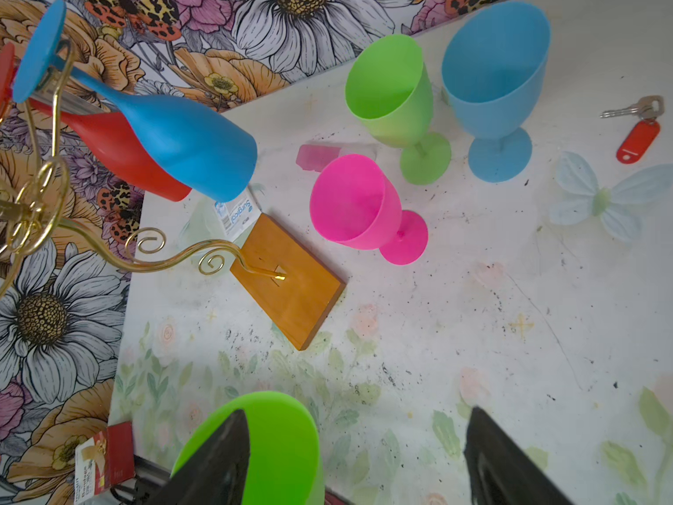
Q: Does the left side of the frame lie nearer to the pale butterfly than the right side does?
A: no
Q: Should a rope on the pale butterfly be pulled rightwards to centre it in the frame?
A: no
